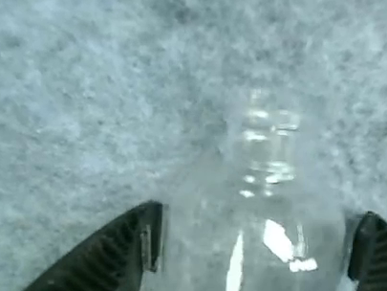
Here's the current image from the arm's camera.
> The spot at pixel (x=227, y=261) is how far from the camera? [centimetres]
~11.4 centimetres
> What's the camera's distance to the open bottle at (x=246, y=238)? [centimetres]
~11.2 centimetres
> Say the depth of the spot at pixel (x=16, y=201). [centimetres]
~11.8 centimetres
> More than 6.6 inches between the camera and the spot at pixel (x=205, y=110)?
Nope
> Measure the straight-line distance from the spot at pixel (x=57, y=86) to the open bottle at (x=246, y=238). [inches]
~2.4 inches
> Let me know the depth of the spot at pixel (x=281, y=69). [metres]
~0.107 metres
